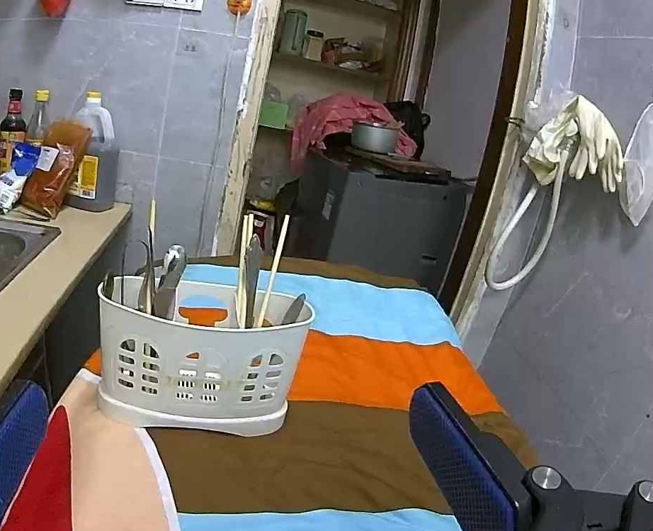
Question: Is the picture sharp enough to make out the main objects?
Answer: Yes, the main objects are clear enough to make out easily.

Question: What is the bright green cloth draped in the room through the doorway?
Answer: The cloth draped in there is pink or red, not bright green.

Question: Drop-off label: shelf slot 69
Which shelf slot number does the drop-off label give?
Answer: The label gives shelf slot 69.

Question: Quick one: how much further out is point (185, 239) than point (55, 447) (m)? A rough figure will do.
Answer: Estimated 0.69 metres.

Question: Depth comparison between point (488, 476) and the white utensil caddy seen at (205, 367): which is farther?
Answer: My answer is the white utensil caddy seen at (205, 367).

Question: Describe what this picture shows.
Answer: A pale utensil holder with chopsticks and cutlery stands on a striped, colourful cloth in a grey-tiled kitchen, with bottles on a counter to the left, gloves hanging on the right wall and a cluttered room through a doorway behind.

